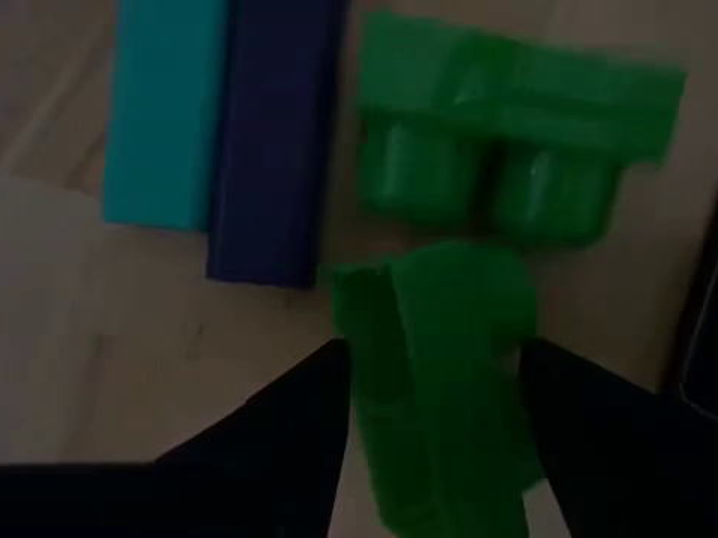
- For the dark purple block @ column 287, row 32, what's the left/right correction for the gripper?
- Something like 35 millimeters left.
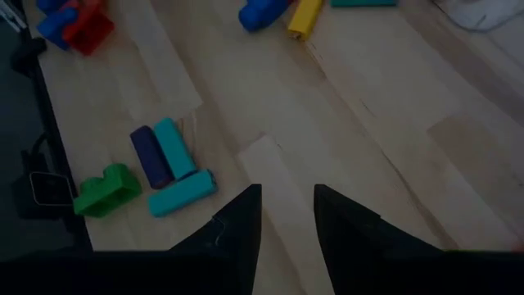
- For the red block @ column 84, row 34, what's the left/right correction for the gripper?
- Something like 265 millimeters left.
